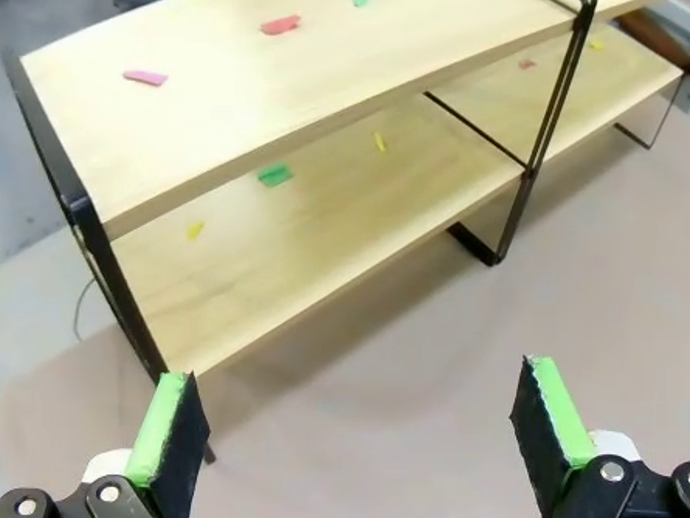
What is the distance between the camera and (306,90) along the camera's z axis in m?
0.318

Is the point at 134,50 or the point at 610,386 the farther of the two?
the point at 610,386

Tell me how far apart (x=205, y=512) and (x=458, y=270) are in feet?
1.298

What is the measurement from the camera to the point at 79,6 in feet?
8.789

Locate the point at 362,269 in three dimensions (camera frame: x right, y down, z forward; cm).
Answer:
(1.4, 0.8, 46.6)

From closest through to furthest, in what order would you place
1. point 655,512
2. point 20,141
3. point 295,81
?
point 655,512 < point 295,81 < point 20,141

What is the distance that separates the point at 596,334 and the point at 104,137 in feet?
1.846

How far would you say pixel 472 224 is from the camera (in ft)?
2.349

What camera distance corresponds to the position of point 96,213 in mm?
242

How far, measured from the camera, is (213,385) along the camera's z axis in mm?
564

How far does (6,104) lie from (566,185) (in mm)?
2364

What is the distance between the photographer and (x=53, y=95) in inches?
12.47

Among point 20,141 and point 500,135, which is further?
point 20,141

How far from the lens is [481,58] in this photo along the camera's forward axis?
0.362 meters

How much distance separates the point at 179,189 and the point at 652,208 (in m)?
0.721

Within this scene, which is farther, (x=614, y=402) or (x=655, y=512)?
(x=614, y=402)

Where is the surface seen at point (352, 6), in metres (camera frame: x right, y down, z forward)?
(0.005, -0.185, 0.386)

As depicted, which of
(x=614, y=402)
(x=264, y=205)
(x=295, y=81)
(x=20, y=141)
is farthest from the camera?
(x=20, y=141)

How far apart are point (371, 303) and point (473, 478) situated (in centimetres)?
22.6

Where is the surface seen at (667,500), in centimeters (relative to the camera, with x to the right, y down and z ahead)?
(6.0, 4.6, 8.7)

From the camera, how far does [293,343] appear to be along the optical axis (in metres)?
0.600

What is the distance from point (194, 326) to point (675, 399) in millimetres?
529

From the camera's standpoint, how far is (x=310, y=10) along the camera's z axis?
0.381 m
